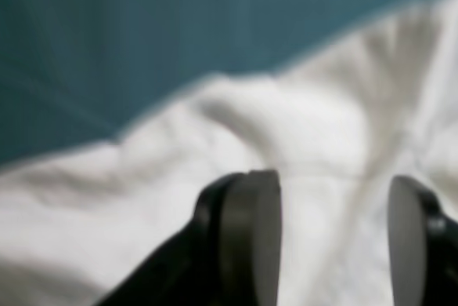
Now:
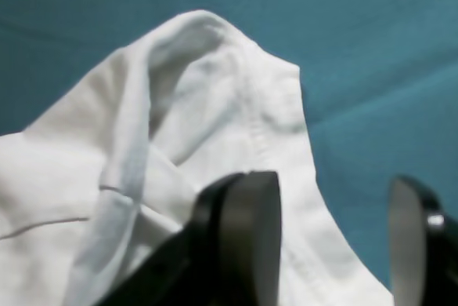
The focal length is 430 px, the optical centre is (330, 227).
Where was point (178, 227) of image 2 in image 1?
hidden
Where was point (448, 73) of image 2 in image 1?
out of view
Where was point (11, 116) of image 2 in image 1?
[259, 65]
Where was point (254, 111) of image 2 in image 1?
out of view
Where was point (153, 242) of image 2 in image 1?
hidden
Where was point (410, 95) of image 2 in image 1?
out of view
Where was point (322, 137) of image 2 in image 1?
out of view
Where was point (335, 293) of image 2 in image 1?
out of view
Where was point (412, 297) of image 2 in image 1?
on the gripper
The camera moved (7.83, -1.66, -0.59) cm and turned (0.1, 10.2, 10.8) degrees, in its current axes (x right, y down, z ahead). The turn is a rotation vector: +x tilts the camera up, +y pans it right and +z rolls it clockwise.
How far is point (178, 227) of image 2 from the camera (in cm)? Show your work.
Same point in image 1: hidden, so can't triangulate
Estimated depth ~ 19.5 cm
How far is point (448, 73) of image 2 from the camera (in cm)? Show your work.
Same point in image 1: out of view, so can't triangulate
Estimated depth ~ 22.1 cm
